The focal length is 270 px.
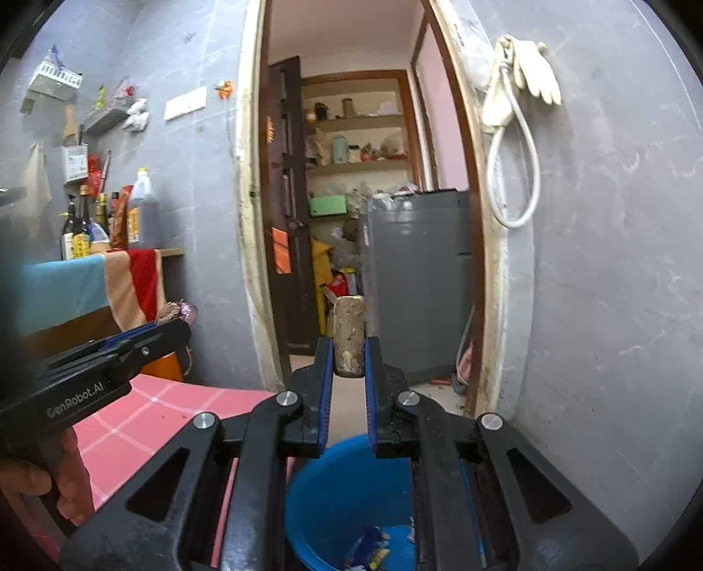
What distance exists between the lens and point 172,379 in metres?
0.57

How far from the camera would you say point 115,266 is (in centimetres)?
43.7

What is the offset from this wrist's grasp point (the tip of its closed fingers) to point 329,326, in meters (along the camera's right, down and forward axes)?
(-0.109, 0.263, 1.581)

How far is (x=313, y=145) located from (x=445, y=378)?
1.77 metres

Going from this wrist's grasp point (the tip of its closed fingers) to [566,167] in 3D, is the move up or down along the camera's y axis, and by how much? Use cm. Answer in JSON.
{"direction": "up", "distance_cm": 30.7}

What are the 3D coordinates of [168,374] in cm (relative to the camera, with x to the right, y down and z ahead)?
(-47.3, 25.1, 56.9)

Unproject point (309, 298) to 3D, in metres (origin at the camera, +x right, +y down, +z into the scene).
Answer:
(-0.217, 0.111, 1.589)

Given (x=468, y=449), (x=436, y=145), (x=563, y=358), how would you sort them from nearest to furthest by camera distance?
(x=468, y=449)
(x=563, y=358)
(x=436, y=145)

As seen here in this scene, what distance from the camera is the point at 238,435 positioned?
6.4 centimetres

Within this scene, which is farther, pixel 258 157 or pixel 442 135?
pixel 442 135

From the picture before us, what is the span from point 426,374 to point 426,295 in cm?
37.9

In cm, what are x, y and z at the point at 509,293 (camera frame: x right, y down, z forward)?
(48.2, 4.1, 69.5)

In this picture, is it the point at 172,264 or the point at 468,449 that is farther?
the point at 172,264

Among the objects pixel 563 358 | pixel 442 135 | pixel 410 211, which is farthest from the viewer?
pixel 442 135

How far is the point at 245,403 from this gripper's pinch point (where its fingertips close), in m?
0.29

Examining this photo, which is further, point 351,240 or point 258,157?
point 351,240

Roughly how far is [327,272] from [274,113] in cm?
108.0

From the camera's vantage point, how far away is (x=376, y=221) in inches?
41.17

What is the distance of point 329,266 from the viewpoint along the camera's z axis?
1.72m

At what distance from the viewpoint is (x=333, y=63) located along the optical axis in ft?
5.55

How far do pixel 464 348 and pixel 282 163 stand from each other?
1413 mm

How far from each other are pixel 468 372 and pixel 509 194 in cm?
76.7

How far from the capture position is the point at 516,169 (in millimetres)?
630

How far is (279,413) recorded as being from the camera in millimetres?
76

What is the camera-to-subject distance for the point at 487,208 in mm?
691

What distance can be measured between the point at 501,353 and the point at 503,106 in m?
0.72

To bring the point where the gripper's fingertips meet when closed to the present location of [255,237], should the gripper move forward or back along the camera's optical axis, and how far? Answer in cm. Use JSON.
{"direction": "forward", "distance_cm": 60.6}
